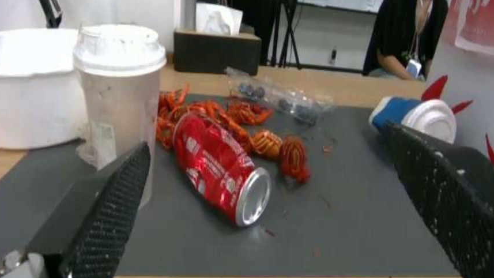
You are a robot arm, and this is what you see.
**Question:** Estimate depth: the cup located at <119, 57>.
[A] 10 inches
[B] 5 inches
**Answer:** A

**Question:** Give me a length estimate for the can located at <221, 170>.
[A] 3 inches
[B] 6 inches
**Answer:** B

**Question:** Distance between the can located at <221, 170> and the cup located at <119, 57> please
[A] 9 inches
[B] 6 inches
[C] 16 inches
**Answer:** B

